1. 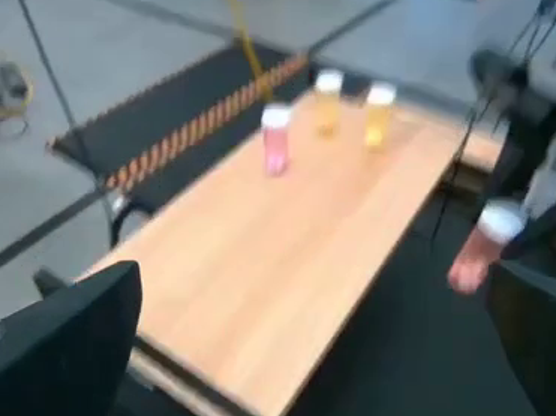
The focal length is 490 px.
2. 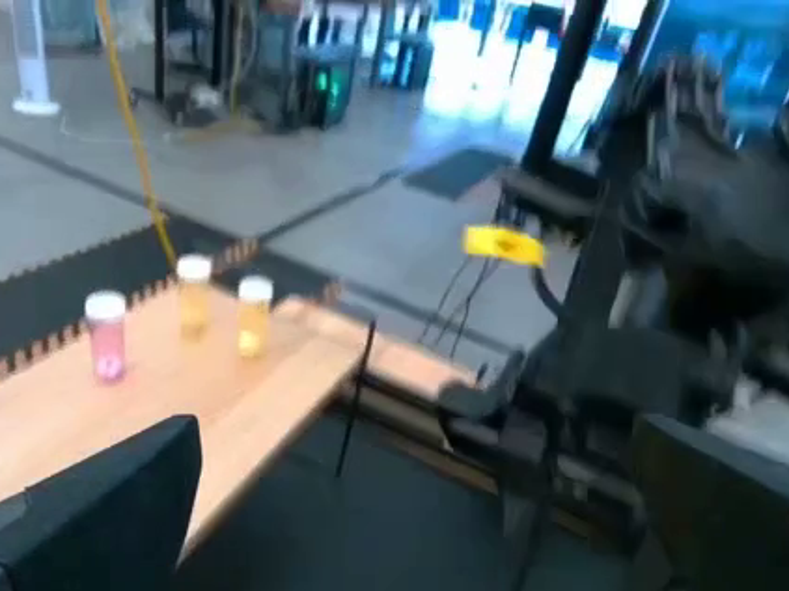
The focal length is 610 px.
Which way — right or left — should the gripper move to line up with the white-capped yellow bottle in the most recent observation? left
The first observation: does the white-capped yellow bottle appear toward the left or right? right
